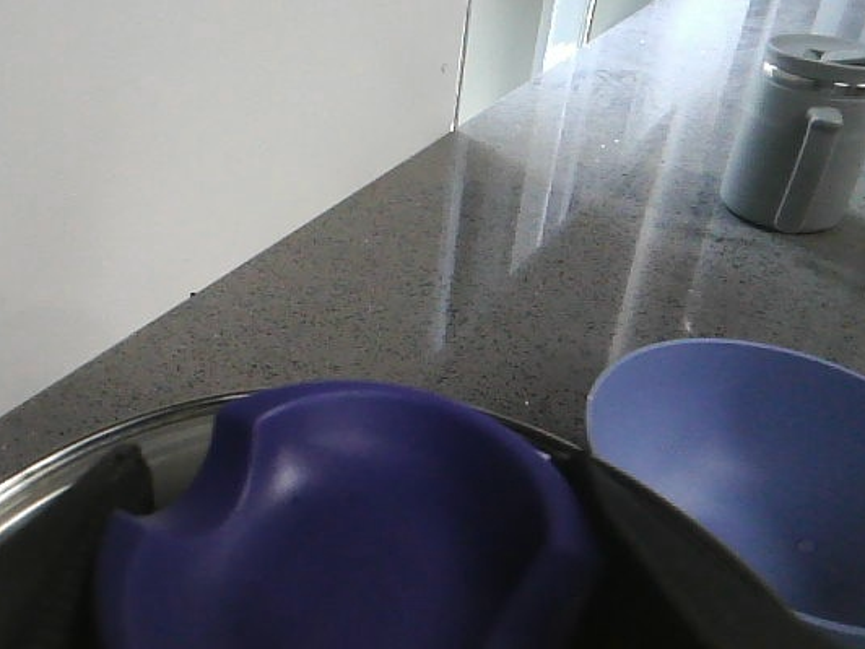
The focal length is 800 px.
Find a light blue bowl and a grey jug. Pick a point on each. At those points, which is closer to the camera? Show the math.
Light blue bowl: pixel (748, 433), depth ≈ 37.0 cm
Grey jug: pixel (802, 139), depth ≈ 55.0 cm
Compare the depths: 37.0 < 55.0
Closer to the camera: light blue bowl
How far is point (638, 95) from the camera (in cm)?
84.0
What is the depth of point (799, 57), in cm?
55.1
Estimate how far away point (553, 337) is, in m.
0.47
